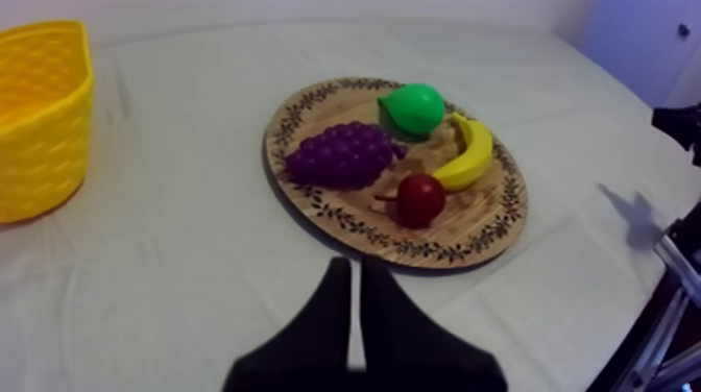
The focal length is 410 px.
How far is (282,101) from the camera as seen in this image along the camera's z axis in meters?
0.53

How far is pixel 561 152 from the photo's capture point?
0.59 m

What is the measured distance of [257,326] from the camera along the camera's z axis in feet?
1.01

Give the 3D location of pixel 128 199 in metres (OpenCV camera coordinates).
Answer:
(-0.226, 0.001, 0.367)

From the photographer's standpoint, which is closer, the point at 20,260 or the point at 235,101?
the point at 20,260

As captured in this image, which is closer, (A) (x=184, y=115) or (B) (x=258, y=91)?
(A) (x=184, y=115)

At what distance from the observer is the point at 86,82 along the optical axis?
0.29 metres

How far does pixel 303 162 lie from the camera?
39.9 centimetres

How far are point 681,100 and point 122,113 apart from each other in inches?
76.34

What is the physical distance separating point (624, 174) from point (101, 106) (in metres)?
0.84

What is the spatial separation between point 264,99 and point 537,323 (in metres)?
0.43

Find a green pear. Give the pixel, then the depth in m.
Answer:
[414, 107], 0.494 m

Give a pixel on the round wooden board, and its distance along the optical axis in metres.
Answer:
[481, 235], 0.418 metres

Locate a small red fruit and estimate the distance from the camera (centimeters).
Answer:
(419, 198), 39.4 centimeters

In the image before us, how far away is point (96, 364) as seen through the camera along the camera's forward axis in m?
0.25

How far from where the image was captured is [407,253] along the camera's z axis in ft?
1.24

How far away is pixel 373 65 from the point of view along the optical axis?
0.66m

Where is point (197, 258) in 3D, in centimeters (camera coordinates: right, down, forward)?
(-13.6, 5.3, 34.0)

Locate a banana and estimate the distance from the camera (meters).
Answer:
(468, 152), 0.469 meters

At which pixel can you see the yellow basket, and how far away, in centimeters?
(38,114), 24.7 centimeters

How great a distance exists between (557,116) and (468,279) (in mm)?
485

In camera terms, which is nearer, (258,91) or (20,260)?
(20,260)
